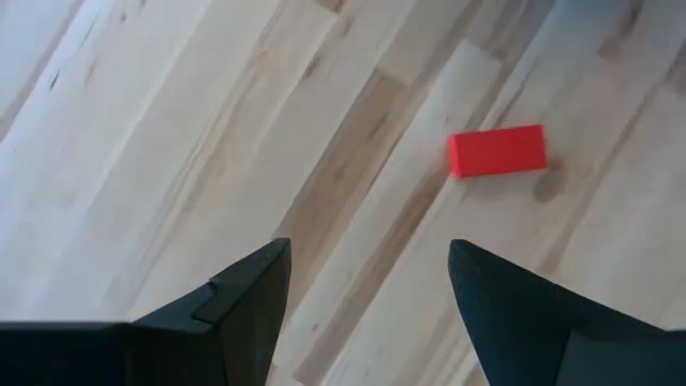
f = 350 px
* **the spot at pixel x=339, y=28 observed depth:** 10.1 in
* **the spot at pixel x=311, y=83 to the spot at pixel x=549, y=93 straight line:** 6.8 in
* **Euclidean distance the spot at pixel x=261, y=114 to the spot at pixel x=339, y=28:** 3.4 in
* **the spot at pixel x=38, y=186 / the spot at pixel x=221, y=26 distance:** 7.3 in
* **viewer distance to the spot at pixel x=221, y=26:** 10.3 in
